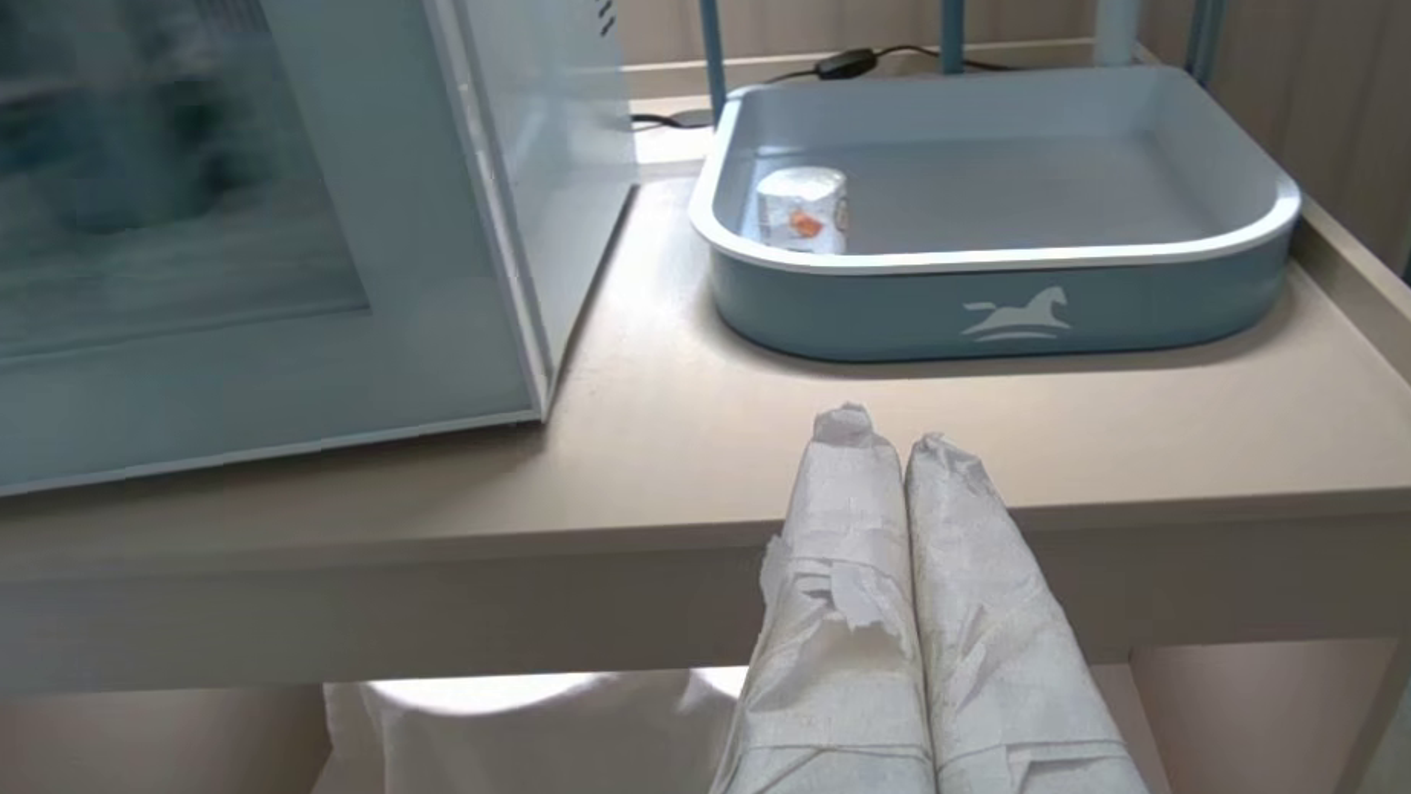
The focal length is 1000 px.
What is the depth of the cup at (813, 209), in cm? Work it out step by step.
True size ~ 5.0 cm
Edges: (757, 209), (844, 209)
Size in the image = 844 - 757 = 87 px
Distance = focal length * true size / size in the image = 1000 * 5.0 / 87 = 57.5 cm
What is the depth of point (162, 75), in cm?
38.9
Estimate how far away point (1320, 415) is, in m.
0.48
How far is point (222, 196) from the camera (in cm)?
42.1
